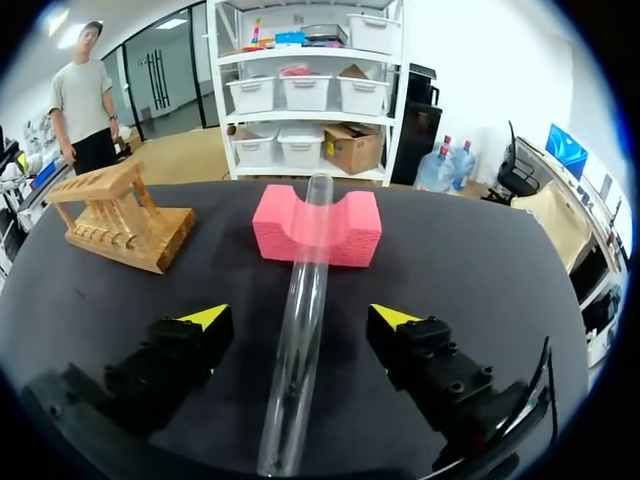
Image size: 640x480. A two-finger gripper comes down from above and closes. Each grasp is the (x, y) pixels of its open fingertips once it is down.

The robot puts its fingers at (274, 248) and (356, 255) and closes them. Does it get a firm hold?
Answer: No

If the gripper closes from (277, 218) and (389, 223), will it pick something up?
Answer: No

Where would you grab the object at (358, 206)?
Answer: [[253, 246], [377, 256]]

